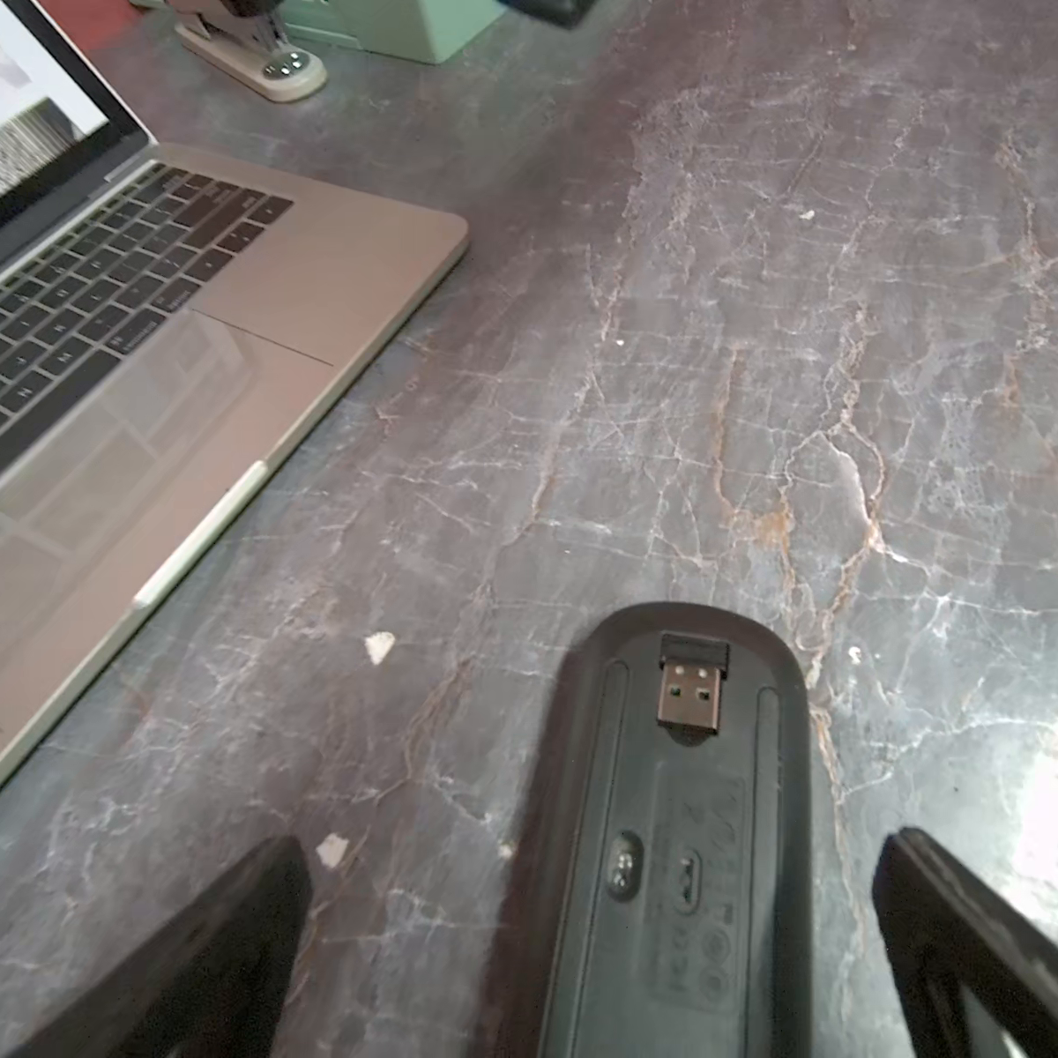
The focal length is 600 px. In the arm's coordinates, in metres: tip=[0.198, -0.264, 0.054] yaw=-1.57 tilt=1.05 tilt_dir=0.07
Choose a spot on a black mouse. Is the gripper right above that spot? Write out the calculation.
Black mouse: pixel (677, 899)
Where the gripper would land: (606, 870)
Error right in the image ≈ 0.013 m
Error up in the image ≈ -0.005 m
Image right, in the arm's axes = (cos(yaw), sin(yaw)) = (cos(-1.57), sin(-1.57)) = (0.001, -1.000)
Image up, in the arm's axes = (-sin(yaw), cos(yaw)) = (1.000, 0.001)
Move = error right * image right + error up * image up = 0.013 * (0.001, -1.000) + (-0.005) * (1.000, 0.001) = (-0.005, -0.013) m
Target = tip + move = (0.198, -0.264) + (-0.005, -0.013) = (0.193, -0.277) m
Length of the move = sqrt((-0.005)^2 + (-0.013)^2) = 0.014 m
Lined up (within 0.02 m)? 0.014 < 0.02, so yes
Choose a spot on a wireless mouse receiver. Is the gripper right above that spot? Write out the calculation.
Wireless mouse receiver: pixel (691, 684)
Where the gripper would land: (606, 870)
Error right in the image ≈ 0.019 m
Error up in the image ≈ 0.033 m
Image right, in the arm's axes = (cos(yaw), sin(yaw)) = (cos(-1.57), sin(-1.57)) = (0.001, -1.000)
Image up, in the arm's axes = (-sin(yaw), cos(yaw)) = (1.000, 0.001)
Move = error right * image right + error up * image up = 0.019 * (0.001, -1.000) + 0.033 * (1.000, 0.001) = (0.033, -0.019) m
Target = tip + move = (0.198, -0.264) + (0.033, -0.019) = (0.231, -0.283) m
Length of the move = sqrt(0.033^2 + (-0.019)^2) = 0.038 m
Lined up (within 0.02 m)? 0.038 >= 0.02, so no
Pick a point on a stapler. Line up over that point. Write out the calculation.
Stapler: pixel (264, 55)
Where the gripper would land: (606, 870)
Error right in the image ≈ -0.195 m
Error up in the image ≈ 0.398 m
Image right, in the arm's axes = (cos(yaw), sin(yaw)) = (cos(-1.57), sin(-1.57)) = (0.001, -1.000)
Image up, in the arm's axes = (-sin(yaw), cos(yaw)) = (1.000, 0.001)
Move = error right * image right + error up * image up = -0.195 * (0.001, -1.000) + 0.398 * (1.000, 0.001) = (0.398, 0.195) m
Target = tip + move = (0.198, -0.264) + (0.398, 0.195) = (0.596, -0.069) m
Length of the move = sqrt(0.398^2 + 0.195^2) = 0.443 m
Lined up before the move (within 0.02 m)? 0.443 >= 0.02, so no
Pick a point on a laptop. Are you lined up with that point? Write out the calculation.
Laptop: pixel (26, 475)
Where the gripper would land: (606, 870)
Error right in the image ≈ -0.205 m
Error up in the image ≈ 0.118 m
Image right, in the arm's axes = (cos(yaw), sin(yaw)) = (cos(-1.57), sin(-1.57)) = (0.001, -1.000)
Image up, in the arm's axes = (-sin(yaw), cos(yaw)) = (1.000, 0.001)
Move = error right * image right + error up * image up = -0.205 * (0.001, -1.000) + 0.118 * (1.000, 0.001) = (0.118, 0.205) m
Target = tip + move = (0.198, -0.264) + (0.118, 0.205) = (0.316, -0.059) m
Length of the move = sqrt(0.118^2 + 0.205^2) = 0.237 m
Lined up (within 0.02 m)? 0.237 >= 0.02, so no
